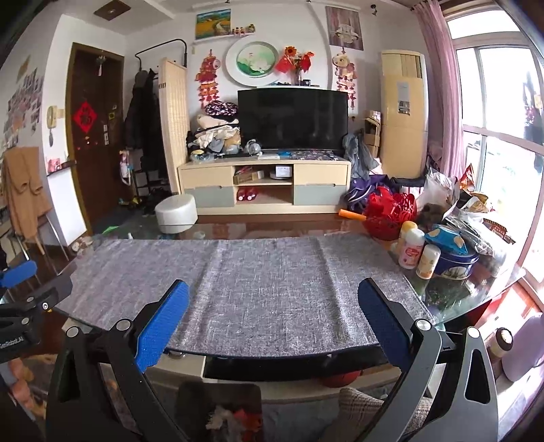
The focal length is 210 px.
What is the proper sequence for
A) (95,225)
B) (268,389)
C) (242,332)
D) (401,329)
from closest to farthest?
(401,329)
(242,332)
(268,389)
(95,225)

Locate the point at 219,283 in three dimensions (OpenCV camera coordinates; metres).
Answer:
(-0.124, 0.142, 0.476)

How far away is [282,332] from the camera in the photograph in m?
0.350

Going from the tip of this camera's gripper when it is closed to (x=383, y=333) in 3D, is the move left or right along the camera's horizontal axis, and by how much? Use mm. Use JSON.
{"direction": "right", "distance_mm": 50}

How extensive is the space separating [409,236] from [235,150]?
68.68 inches

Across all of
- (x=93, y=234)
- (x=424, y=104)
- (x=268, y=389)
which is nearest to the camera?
(x=268, y=389)

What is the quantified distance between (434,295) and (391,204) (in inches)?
13.86

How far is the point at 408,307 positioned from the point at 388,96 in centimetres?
198.0

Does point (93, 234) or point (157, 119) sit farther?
point (157, 119)

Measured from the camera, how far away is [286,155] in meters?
1.792

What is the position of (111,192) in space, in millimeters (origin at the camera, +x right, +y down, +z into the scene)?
(-1983, -391, 2017)

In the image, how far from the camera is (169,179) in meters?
1.650

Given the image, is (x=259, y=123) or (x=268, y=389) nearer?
(x=268, y=389)

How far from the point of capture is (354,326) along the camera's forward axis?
1.128ft

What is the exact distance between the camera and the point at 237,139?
1854mm

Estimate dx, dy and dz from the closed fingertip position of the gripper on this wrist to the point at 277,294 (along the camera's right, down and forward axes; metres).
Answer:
(0.012, 0.119, 0.313)

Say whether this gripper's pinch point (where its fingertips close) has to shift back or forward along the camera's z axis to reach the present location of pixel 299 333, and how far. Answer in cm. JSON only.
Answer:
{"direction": "forward", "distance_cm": 21.6}

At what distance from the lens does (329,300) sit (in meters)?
0.416

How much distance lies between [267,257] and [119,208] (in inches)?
96.23

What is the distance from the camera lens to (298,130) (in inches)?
74.20

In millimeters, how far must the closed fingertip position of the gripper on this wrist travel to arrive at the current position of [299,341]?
267

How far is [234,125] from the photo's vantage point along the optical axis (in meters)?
1.823

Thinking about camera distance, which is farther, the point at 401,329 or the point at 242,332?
the point at 242,332

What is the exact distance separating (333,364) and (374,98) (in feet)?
7.879

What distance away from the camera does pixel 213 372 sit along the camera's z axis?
0.409 m

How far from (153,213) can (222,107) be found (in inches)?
49.18

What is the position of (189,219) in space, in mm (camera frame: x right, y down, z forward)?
(-625, -33, 1514)
